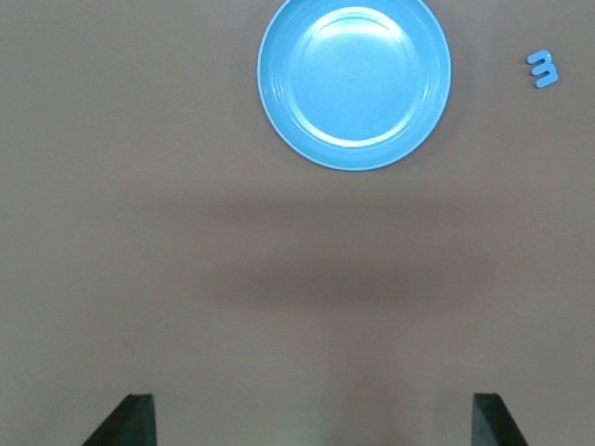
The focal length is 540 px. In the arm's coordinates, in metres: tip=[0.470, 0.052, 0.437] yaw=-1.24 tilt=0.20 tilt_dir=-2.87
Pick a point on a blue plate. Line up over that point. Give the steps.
Blue plate: at (354, 72)
Spot straight below the gripper: (343, 146)
Error right in the image ≈ 0.013 m
Error up in the image ≈ 0.077 m
Image right, in the arm's axes = (cos(yaw), sin(yaw)) = (cos(-1.24), sin(-1.24)) = (0.325, -0.946)
Image up, in the arm's axes = (-sin(yaw), cos(yaw)) = (0.946, 0.325)
Move = error right × image right + error up × image up = 0.013 × (0.325, -0.946) + 0.077 × (0.946, 0.325) = (0.077, 0.013) m
Goal = tip + move = (0.470, 0.052) + (0.077, 0.013) = (0.547, 0.065) m
Distance to move = √(0.077² + 0.013²) = 0.078 m
Lined up before the move (within 0.02 m)? 0.078 ≥ 0.02, so no
